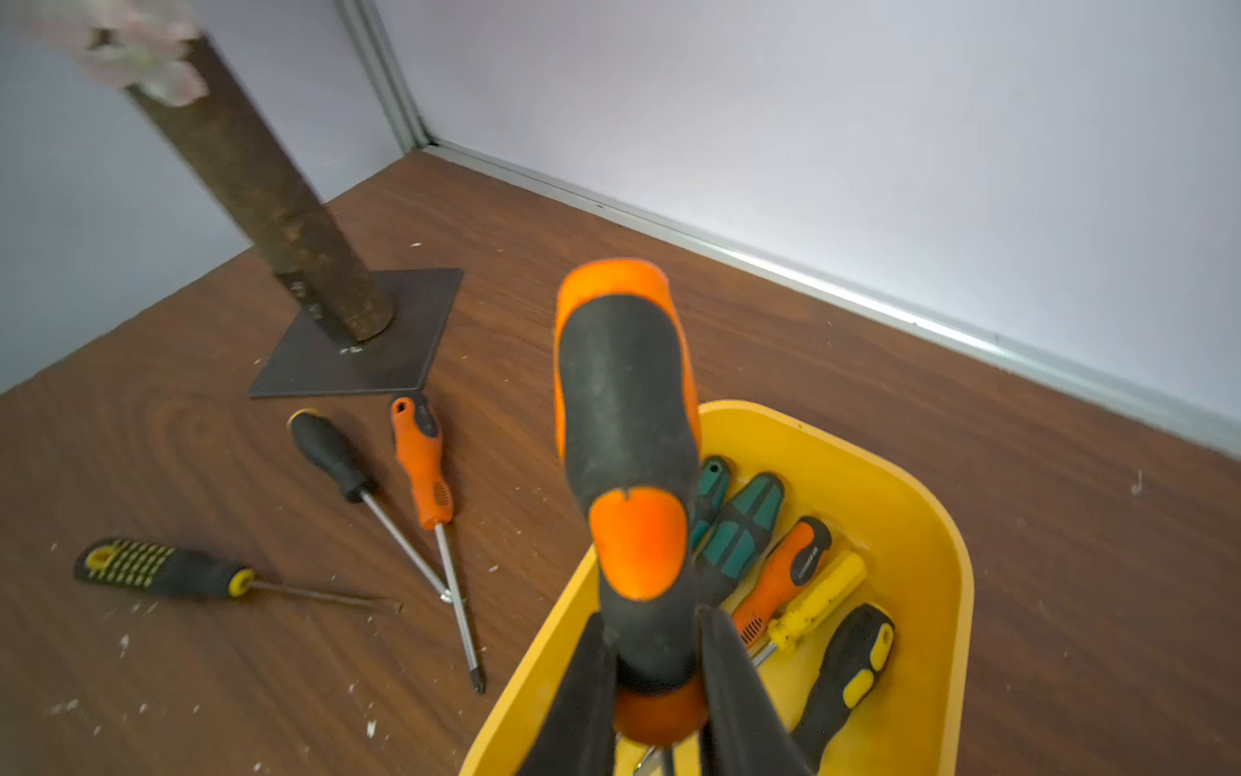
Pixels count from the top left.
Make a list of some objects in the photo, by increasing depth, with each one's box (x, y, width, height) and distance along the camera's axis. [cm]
black and yellow screwdriver: [790, 603, 105, 169]; 22.2 cm
yellow plastic bin: [461, 401, 513, 375]; 24.0 cm
yellow screwdriver: [633, 552, 234, 224]; 24.0 cm
orange screwdriver: [733, 515, 100, 134]; 24.7 cm
green and black screwdriver: [695, 472, 89, 134]; 24.7 cm
black and yellow screwdriver: [74, 537, 327, 75]; 26.5 cm
green and black screwdriver: [688, 455, 43, 97]; 26.9 cm
orange screwdriver: [390, 391, 95, 304]; 30.7 cm
black screwdriver: [288, 408, 165, 195]; 31.8 cm
brown metal post stand: [127, 36, 335, 361]; 37.8 cm

